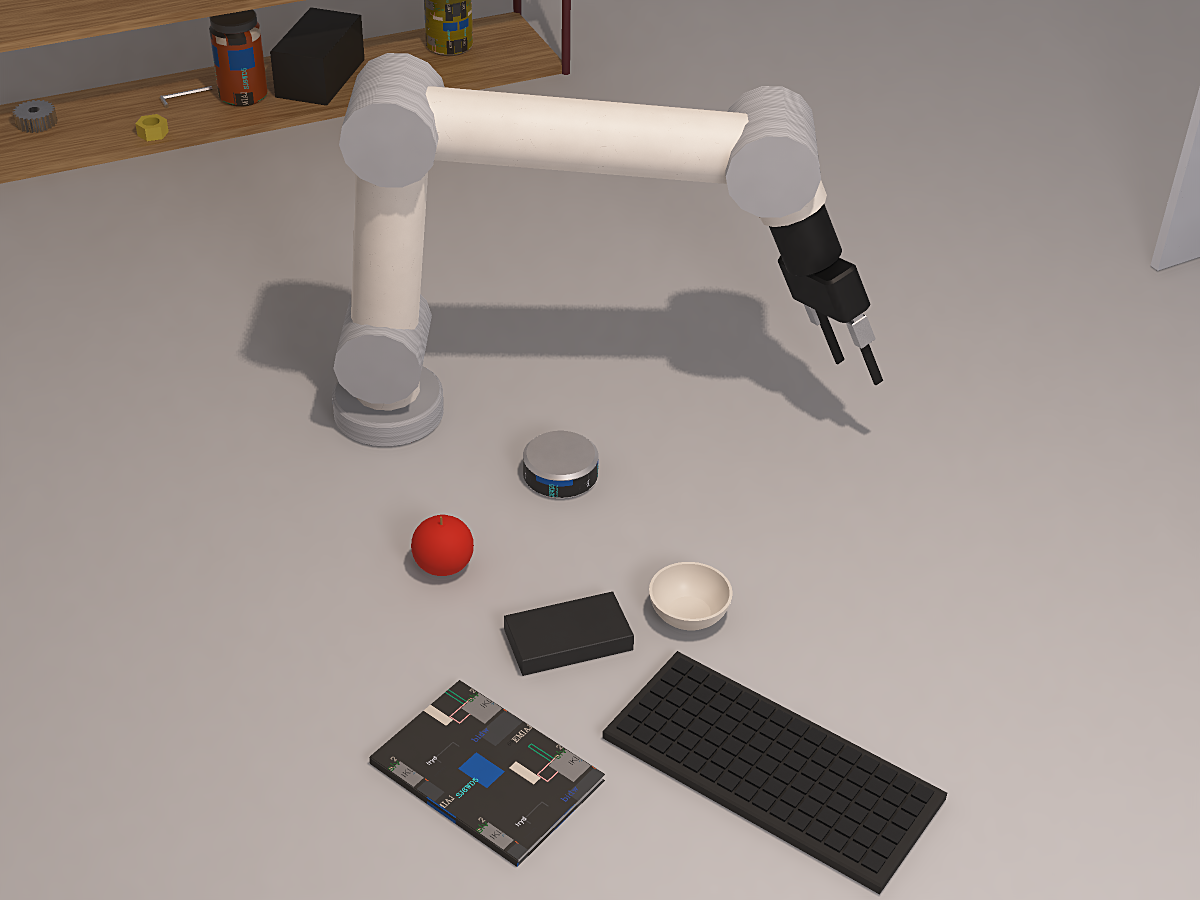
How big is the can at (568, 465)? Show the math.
True size: about 8.2 cm
Endpoints: (523, 465), (597, 465)
Size in the image = 597 - 523 = 74 px
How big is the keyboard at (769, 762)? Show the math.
True size: about 30.0 cm
Endpoints: (641, 690), (914, 844)
Size in the image = sqrt((914 - 641)^2 + (844 - 690)^2) = 313 px
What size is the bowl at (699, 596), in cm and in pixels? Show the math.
True size: about 8.4 cm
Endpoints: (650, 596), (731, 596)
Size in the image = 731 - 650 = 81 px
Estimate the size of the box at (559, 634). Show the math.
True size: about 12.1 cm
Endpoints: (511, 646), (626, 619)
Size in the image = sqrt((626 - 511)^2 + (646 - 619)^2) = 118 px
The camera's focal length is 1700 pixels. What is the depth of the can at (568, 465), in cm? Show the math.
Depth = focal length * true size / size in the image = 1700 * 8.2 / 74 = 188.4 cm
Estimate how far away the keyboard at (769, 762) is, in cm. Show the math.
Depth = focal length * true size / size in the image = 1700 * 30.0 / 313 = 162.9 cm
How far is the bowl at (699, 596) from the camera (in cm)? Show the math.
Depth = focal length * true size / size in the image = 1700 * 8.4 / 81 = 176.3 cm
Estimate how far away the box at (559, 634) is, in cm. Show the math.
Depth = focal length * true size / size in the image = 1700 * 12.1 / 118 = 174.3 cm
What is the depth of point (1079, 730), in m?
1.657
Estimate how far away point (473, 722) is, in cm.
163.6
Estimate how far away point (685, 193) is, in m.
2.395
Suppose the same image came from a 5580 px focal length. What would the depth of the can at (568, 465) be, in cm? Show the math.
Depth = focal length * true size / size in the image = 5580 * 8.2 / 74 = 618.3 cm
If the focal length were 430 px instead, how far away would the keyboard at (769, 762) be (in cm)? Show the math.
Depth = focal length * true size / size in the image = 430 * 30.0 / 313 = 41.2 cm
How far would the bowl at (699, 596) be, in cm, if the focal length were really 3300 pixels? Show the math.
Depth = focal length * true size / size in the image = 3300 * 8.4 / 81 = 342.2 cm
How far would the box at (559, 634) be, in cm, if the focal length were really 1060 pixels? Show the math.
Depth = focal length * true size / size in the image = 1060 * 12.1 / 118 = 108.7 cm
